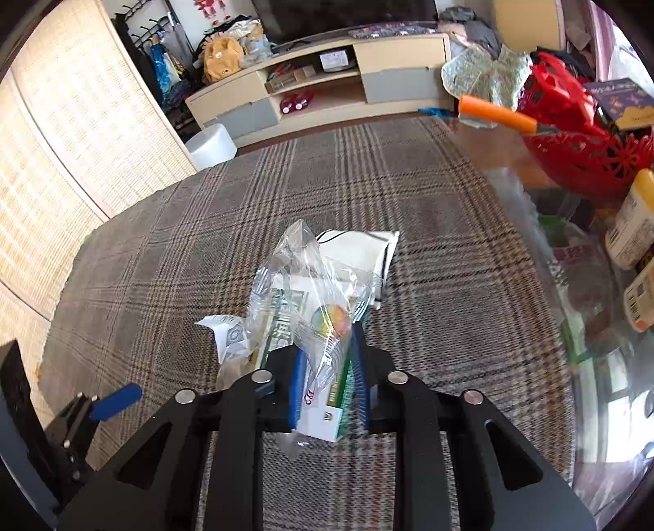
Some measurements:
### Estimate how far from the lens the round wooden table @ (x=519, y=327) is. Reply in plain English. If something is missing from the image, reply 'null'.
null

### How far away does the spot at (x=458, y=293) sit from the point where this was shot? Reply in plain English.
It's roughly 16.2 centimeters from the lens.

